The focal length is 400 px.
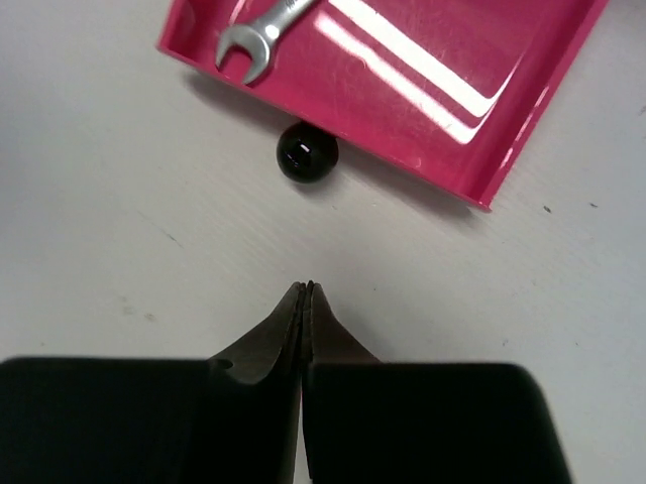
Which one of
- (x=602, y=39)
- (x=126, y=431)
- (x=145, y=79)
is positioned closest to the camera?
(x=126, y=431)

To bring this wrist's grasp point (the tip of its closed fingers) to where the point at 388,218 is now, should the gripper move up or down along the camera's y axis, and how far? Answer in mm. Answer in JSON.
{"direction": "up", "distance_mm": 33}

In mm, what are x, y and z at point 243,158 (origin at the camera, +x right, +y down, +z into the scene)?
(-45, -50, 221)

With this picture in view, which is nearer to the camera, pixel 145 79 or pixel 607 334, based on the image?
pixel 607 334

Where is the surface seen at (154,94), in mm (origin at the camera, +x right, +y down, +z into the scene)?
(-97, -88, 225)

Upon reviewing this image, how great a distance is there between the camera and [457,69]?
0.194 metres

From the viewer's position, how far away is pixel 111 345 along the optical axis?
248 mm

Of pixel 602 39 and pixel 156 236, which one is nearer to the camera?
pixel 602 39

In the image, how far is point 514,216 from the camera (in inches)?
7.98

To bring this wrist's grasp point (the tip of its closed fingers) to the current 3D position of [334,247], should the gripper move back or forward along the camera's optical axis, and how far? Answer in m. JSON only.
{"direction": "forward", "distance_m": 0.070}

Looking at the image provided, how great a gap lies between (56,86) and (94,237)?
0.093m

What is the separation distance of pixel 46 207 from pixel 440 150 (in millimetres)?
237

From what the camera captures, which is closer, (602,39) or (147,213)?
(602,39)

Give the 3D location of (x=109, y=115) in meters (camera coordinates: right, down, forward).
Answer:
(-0.126, -0.078, 0.231)

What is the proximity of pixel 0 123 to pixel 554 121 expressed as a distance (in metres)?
0.319

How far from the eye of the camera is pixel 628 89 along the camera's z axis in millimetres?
188

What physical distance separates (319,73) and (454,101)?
0.231ft

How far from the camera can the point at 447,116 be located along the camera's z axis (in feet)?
0.648

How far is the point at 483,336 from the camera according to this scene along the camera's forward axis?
0.695 feet

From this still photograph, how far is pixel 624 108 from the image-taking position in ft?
0.621

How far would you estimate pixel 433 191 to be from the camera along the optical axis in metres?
0.207

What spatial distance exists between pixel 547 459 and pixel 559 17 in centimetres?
21.7

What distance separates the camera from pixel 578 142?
194 millimetres

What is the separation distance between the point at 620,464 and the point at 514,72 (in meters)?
0.212

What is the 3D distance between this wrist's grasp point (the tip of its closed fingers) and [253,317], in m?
0.092

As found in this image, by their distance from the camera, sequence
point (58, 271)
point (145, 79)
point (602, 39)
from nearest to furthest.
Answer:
1. point (602, 39)
2. point (145, 79)
3. point (58, 271)

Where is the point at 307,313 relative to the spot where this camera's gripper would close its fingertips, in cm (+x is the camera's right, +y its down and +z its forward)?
(0.2, 0.2, -3.8)
